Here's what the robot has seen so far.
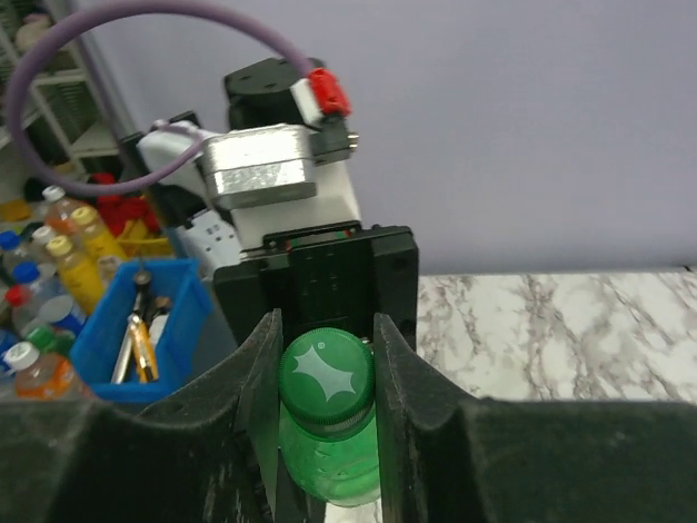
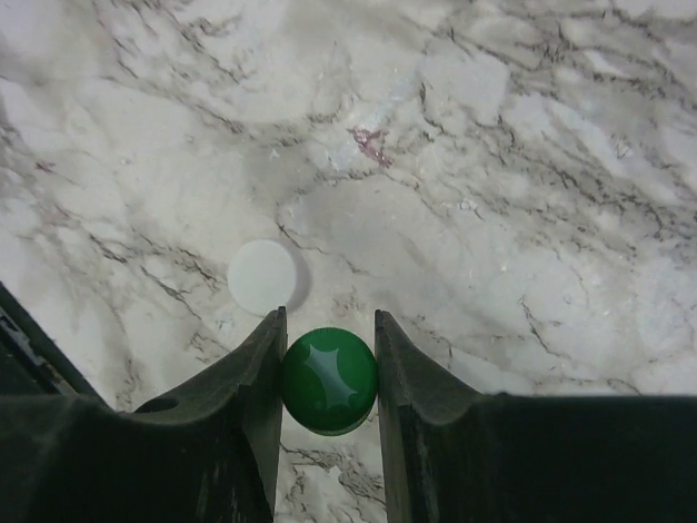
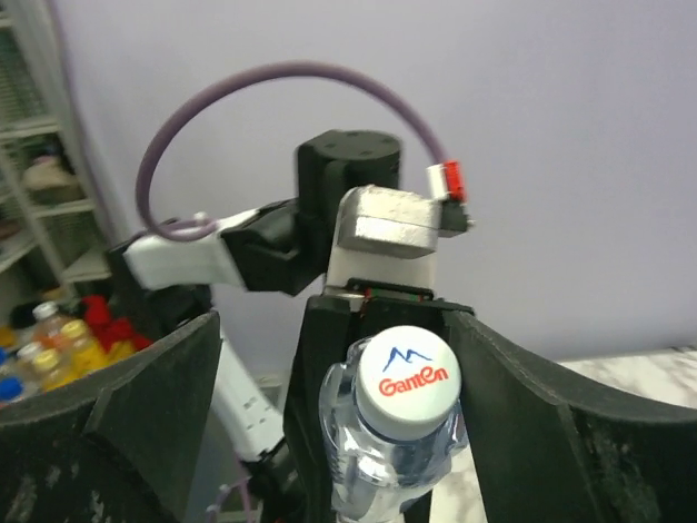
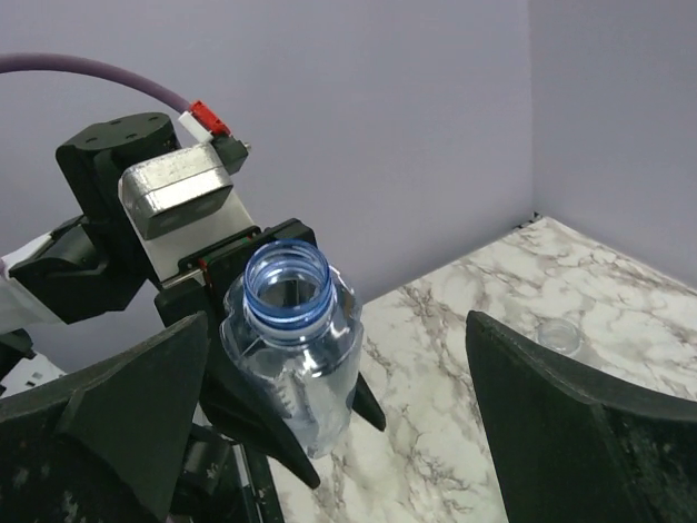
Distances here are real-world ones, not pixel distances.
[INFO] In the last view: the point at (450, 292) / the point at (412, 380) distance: 0.21 metres
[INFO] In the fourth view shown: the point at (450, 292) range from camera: 0.82 metres
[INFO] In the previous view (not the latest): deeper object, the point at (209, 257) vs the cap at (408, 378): The point at (209, 257)
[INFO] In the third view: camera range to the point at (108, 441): 0.08 metres
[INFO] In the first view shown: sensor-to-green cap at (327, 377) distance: 0.12 metres
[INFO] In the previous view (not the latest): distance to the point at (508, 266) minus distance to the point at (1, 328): -1.58 metres
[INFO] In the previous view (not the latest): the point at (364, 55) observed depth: 0.62 metres
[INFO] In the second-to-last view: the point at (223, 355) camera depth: 0.56 metres
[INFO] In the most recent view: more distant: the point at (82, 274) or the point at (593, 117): The point at (593, 117)
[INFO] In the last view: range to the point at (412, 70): 0.72 metres
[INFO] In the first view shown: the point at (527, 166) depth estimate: 0.73 metres
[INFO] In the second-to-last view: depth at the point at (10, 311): 2.43 metres
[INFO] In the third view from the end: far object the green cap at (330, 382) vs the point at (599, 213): The point at (599, 213)
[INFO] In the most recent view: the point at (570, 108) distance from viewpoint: 0.77 metres
